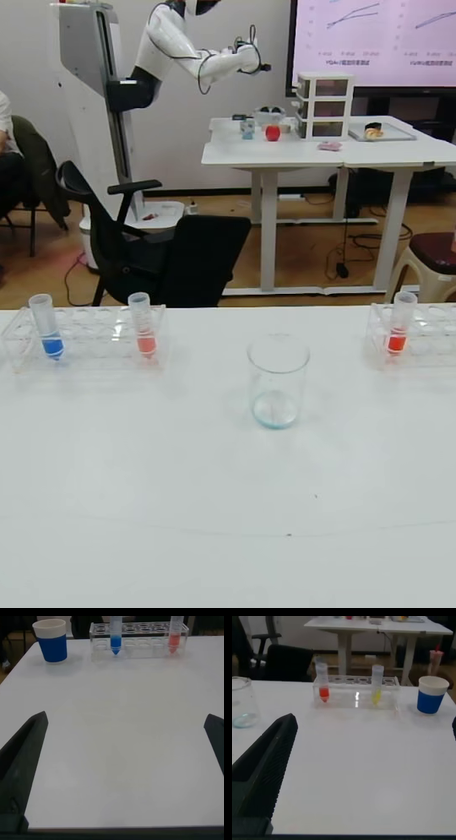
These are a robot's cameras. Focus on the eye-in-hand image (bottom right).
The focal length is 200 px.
### Need depth of pixel x=339, y=640 from the camera.
A) 172.8 centimetres
B) 272.8 centimetres
C) 109.5 centimetres
A

### I'm wondering how far pixel x=322, y=633 is from pixel x=339, y=640.
A) 80.4 centimetres
B) 173.9 centimetres
B

### Between the yellow tube seen at x=375, y=686 and pixel x=322, y=651, how far is it?
A) 590.0 centimetres
B) 313.8 centimetres
C) 167.0 centimetres
D) 1109.1 centimetres
B

### Is the yellow tube seen at x=375, y=686 less than 24 centimetres out from the lens?
A) Yes
B) No
B

### I'd like the distance from the camera to pixel x=322, y=633.
A) 180.0 centimetres
B) 325.9 centimetres
B

